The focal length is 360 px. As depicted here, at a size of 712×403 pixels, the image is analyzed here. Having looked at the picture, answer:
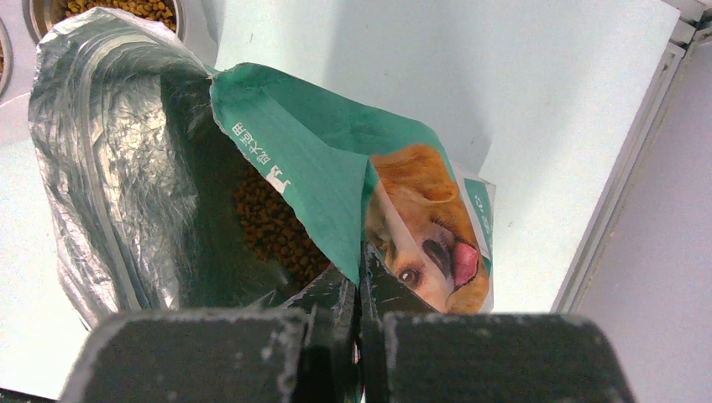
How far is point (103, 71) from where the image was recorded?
131mm

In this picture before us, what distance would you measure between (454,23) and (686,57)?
0.341 meters

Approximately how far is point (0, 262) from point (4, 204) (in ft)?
0.210

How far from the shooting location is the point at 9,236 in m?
0.383

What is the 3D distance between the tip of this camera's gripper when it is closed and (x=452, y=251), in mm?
53

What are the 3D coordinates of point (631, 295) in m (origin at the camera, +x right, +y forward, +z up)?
(0.359, 0.471, -0.123)

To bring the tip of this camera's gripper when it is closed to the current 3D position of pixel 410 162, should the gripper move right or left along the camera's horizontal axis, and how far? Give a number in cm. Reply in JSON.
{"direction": "right", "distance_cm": 2.5}

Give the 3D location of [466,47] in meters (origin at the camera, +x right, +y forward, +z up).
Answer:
(0.126, 0.423, 0.182)

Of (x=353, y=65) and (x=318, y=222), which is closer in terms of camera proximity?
(x=318, y=222)

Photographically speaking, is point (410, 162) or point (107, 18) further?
point (410, 162)

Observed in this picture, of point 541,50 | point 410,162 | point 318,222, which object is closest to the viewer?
point 318,222

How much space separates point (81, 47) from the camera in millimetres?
124

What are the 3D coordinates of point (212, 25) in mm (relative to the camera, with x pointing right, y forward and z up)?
(-157, 383, 189)

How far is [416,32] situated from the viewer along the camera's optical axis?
413mm

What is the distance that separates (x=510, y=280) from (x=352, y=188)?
1.370 ft

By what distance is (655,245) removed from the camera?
0.464 m

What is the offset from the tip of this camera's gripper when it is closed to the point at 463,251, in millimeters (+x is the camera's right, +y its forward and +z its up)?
(52, 29, -7)

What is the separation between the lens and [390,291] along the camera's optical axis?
89mm

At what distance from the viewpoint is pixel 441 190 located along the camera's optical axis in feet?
0.581

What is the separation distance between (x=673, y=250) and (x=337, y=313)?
539 mm

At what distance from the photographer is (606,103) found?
0.459 meters

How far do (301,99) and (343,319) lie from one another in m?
0.100

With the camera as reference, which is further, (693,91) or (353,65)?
(693,91)

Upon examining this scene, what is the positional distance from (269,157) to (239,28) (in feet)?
1.109

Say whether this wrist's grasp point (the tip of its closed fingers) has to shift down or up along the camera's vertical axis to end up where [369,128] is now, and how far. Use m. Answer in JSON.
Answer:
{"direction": "up", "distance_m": 0.052}

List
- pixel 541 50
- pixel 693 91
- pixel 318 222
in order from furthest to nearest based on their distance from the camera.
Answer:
pixel 693 91
pixel 541 50
pixel 318 222

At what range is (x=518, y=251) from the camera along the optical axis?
47.1 cm
